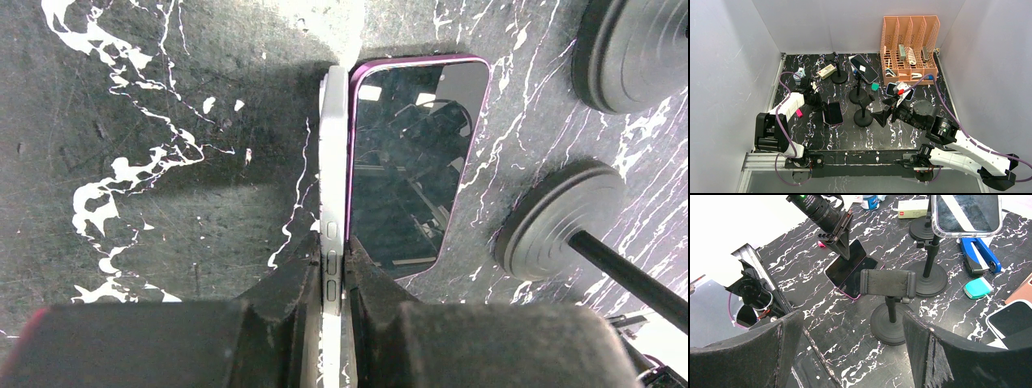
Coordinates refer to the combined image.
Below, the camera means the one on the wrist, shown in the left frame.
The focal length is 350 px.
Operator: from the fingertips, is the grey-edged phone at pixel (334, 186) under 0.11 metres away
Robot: Yes.
